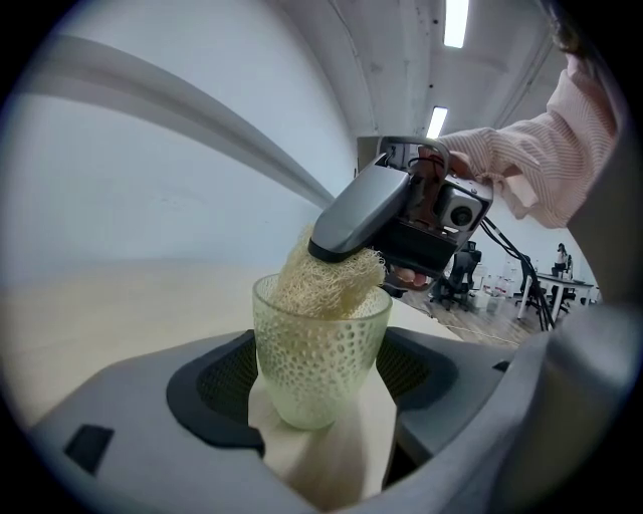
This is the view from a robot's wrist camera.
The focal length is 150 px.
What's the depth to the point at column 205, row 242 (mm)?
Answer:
641 mm
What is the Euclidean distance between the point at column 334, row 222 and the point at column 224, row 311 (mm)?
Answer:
238 mm
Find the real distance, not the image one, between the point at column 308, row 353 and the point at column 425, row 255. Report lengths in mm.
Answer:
108 mm
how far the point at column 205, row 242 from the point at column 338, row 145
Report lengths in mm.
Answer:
1924 mm
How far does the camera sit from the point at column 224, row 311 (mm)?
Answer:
214 mm
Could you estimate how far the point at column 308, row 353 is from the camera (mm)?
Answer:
73 mm
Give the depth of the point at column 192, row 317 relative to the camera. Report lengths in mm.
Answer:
172 mm
